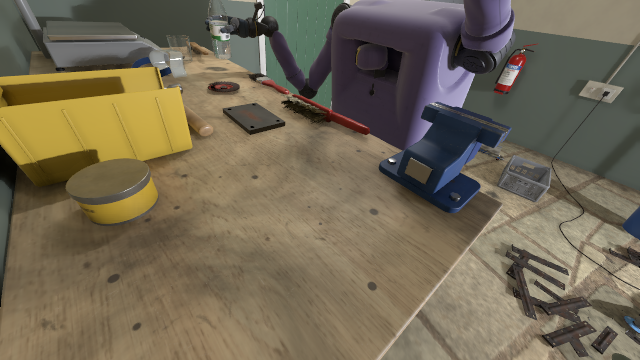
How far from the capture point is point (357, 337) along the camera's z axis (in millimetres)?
247

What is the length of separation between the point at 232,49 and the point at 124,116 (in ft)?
5.07

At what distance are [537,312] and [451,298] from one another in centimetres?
44.1

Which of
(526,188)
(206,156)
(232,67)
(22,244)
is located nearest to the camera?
(22,244)

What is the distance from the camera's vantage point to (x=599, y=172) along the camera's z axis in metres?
2.44

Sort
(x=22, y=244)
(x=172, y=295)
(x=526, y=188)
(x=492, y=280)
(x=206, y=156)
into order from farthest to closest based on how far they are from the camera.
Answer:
(x=526, y=188)
(x=492, y=280)
(x=206, y=156)
(x=22, y=244)
(x=172, y=295)

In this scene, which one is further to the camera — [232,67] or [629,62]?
[629,62]

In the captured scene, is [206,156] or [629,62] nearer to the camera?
[206,156]

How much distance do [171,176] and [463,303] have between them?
1434 millimetres

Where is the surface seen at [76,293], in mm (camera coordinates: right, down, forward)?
(-259, 121, 255)

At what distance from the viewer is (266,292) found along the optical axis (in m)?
0.28

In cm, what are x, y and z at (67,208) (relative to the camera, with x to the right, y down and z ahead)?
(-36.2, 4.1, 34.3)

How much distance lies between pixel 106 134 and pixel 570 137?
141.60 inches

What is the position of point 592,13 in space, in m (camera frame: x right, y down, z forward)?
(2.438, -1.490, 2.139)

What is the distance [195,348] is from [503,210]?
224.2 cm

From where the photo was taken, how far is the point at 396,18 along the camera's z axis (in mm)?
655

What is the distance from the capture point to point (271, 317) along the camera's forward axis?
0.834 feet

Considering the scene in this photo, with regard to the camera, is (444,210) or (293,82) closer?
(444,210)

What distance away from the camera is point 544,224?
1770 mm

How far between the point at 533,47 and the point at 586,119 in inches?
35.27

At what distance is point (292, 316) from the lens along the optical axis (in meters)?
0.26

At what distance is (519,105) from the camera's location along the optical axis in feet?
8.97

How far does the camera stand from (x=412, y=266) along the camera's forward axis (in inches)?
12.64
